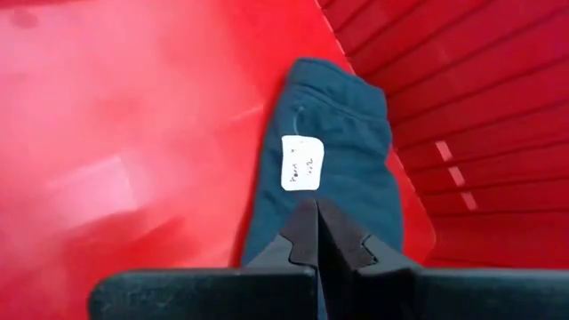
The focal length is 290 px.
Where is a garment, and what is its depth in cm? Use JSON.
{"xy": [331, 109], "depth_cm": 27.8}
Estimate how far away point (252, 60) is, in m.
0.28
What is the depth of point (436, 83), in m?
0.27
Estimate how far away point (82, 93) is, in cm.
21.2
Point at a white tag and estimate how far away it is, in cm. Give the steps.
Pixel: (303, 148)
Opposite edges: (302, 190), (303, 136)
Size in the image = sqrt((303 - 302)**2 + (190 - 136)**2) = 54 px
True size ~ 4.8 cm
Distance = focal length * true size / size in the image = 290 * 4.8 / 54 = 25.8 cm
